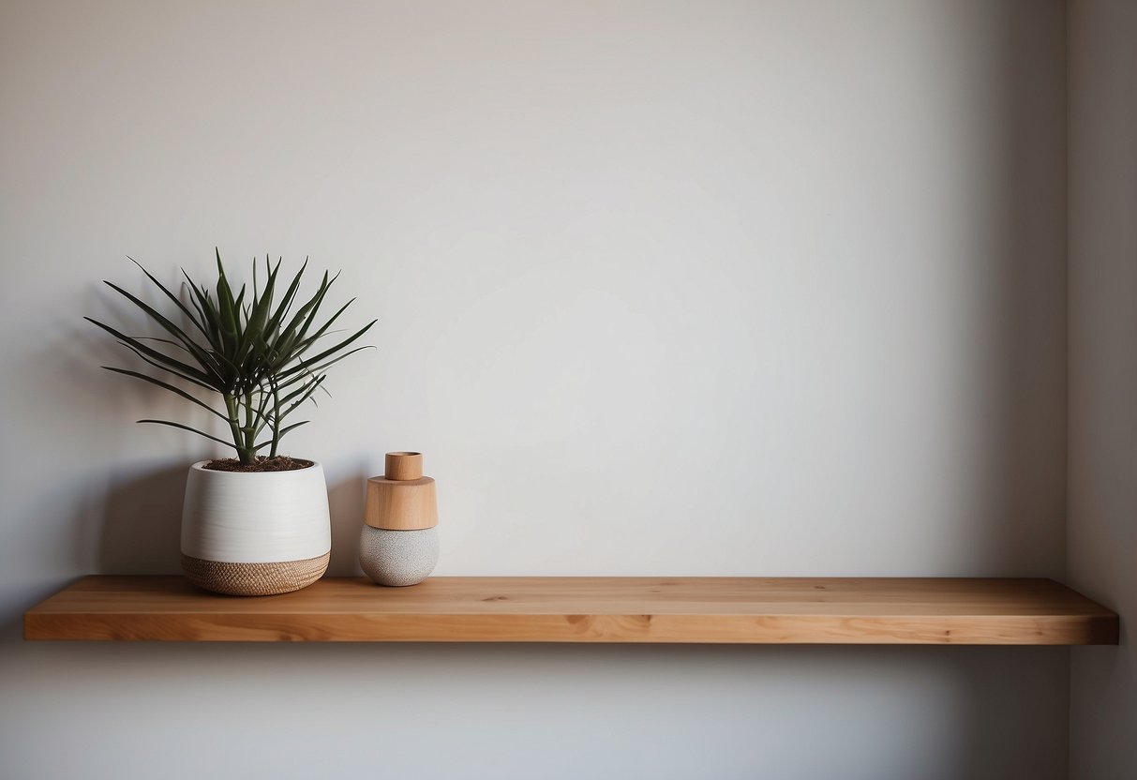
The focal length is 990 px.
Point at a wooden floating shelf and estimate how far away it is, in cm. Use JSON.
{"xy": [581, 608], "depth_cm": 103.4}
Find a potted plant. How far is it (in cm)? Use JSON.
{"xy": [256, 411], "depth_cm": 109.2}
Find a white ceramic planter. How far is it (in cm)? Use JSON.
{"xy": [255, 530], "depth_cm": 103.8}
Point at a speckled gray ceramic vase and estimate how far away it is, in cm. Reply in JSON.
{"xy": [399, 523], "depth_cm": 107.3}
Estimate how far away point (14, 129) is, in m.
1.131
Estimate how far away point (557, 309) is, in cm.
114.4
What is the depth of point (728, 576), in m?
1.155
